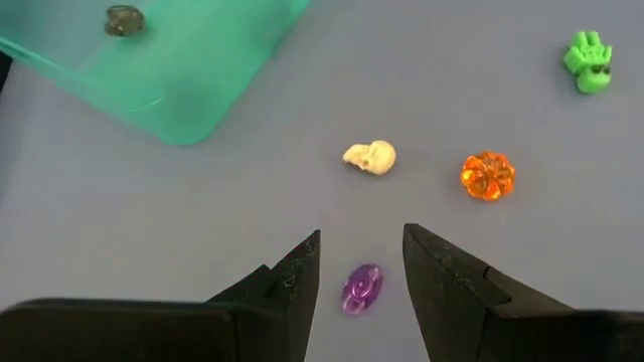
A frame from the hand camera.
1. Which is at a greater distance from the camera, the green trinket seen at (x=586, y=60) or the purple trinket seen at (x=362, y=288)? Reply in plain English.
Between the green trinket seen at (x=586, y=60) and the purple trinket seen at (x=362, y=288), the one lying at greater depth is the green trinket.
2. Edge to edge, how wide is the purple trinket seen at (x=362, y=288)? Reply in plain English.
The purple trinket seen at (x=362, y=288) measures 1.5 cm across.
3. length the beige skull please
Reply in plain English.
The real-world length of the beige skull comes to approximately 2.6 cm.
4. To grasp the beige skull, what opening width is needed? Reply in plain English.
The breadth of the beige skull is about 1.4 cm.
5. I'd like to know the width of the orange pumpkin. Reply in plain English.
The orange pumpkin is approximately 2.4 cm in width.
